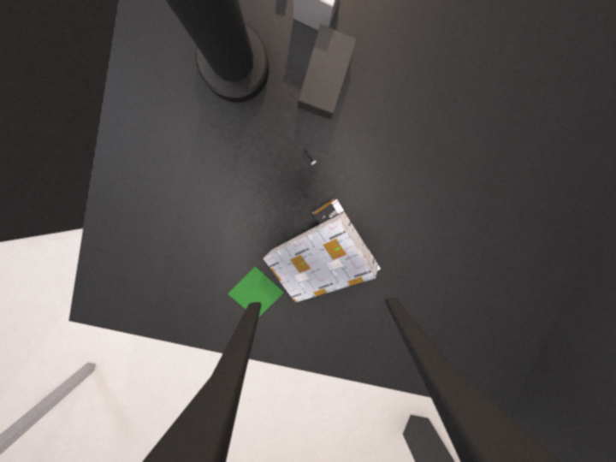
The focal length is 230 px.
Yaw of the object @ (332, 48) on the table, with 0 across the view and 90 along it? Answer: approximately 72 degrees
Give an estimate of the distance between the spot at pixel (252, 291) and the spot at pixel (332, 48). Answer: approximately 349 millimeters
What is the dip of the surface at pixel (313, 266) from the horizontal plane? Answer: approximately 32 degrees
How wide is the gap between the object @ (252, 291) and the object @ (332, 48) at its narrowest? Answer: approximately 236 millimeters
